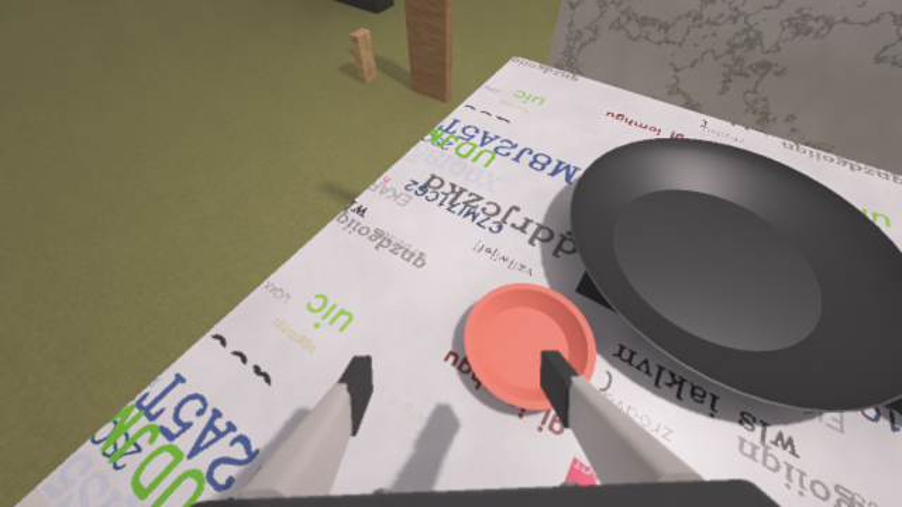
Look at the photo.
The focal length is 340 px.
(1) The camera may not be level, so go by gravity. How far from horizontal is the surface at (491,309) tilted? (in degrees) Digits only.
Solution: 45
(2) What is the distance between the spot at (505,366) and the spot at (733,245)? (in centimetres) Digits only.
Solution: 20.5
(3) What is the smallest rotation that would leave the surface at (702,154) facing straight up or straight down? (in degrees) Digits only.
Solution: 34
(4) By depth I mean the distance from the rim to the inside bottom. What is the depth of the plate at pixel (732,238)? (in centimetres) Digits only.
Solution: 2.3
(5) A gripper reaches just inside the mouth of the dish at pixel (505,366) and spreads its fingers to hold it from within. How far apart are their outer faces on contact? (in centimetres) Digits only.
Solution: 7.0
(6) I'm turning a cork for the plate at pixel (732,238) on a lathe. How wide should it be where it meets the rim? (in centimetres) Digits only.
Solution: 21.9
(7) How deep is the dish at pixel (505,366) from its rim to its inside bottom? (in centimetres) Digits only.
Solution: 1.0
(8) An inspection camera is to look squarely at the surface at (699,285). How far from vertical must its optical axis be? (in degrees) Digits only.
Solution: 0
